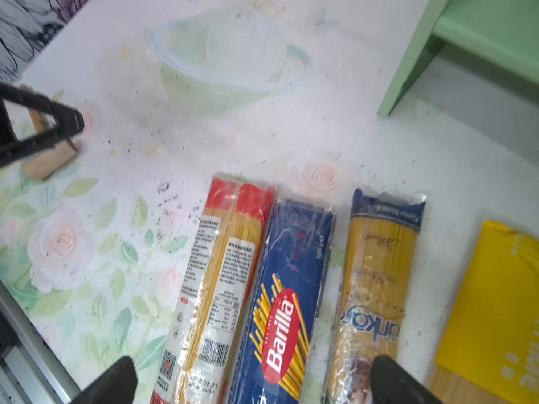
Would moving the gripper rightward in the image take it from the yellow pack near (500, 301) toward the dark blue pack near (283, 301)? No
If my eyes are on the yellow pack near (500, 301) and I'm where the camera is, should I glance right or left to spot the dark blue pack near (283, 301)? Left
